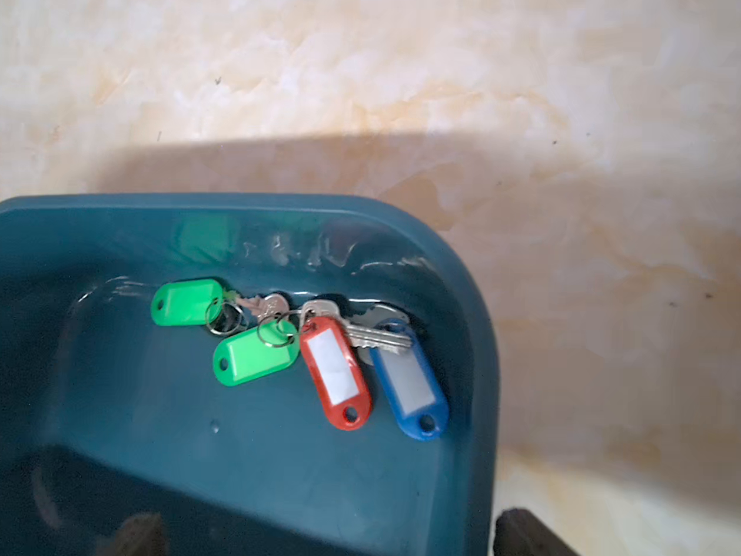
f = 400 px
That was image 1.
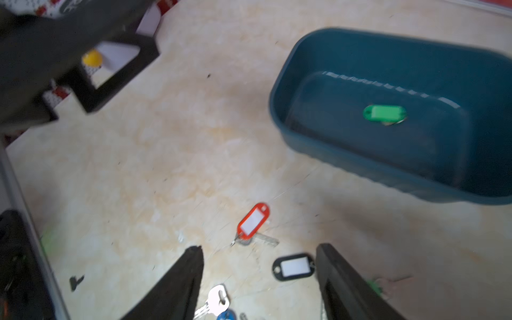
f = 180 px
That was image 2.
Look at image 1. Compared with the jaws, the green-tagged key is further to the left in the image.
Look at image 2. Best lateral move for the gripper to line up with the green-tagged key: right.
